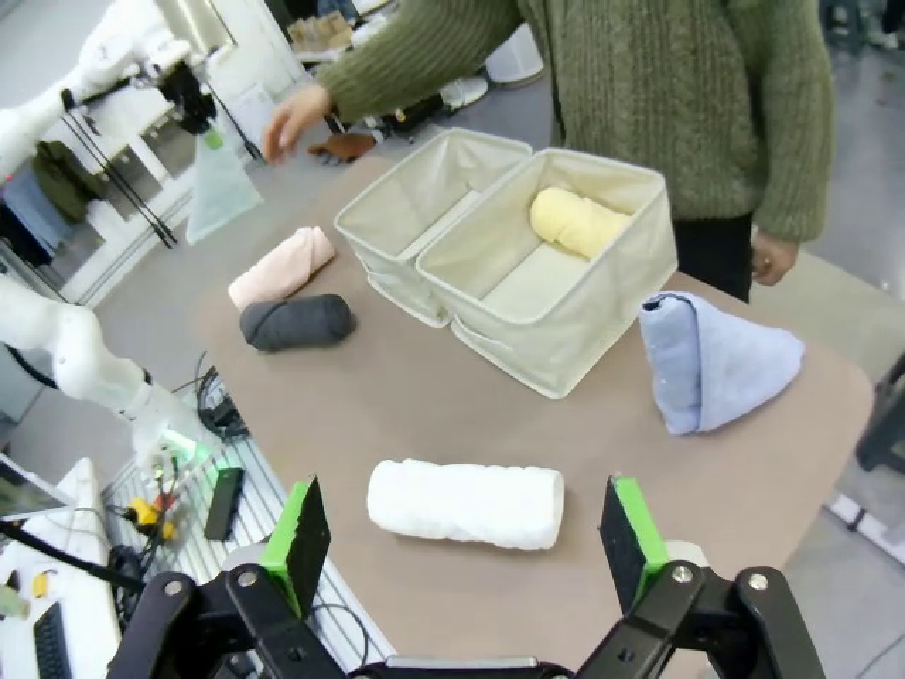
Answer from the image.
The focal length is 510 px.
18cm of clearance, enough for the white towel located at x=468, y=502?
yes
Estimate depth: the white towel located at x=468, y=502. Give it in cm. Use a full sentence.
The white towel located at x=468, y=502 lies at roughly 49.4cm from the camera.
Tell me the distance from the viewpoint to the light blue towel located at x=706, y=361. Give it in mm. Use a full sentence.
The light blue towel located at x=706, y=361 appears at a camera distance of 437mm.
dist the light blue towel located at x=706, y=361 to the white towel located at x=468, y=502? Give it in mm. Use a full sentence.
The direct distance between the light blue towel located at x=706, y=361 and the white towel located at x=468, y=502 works out to 267mm.
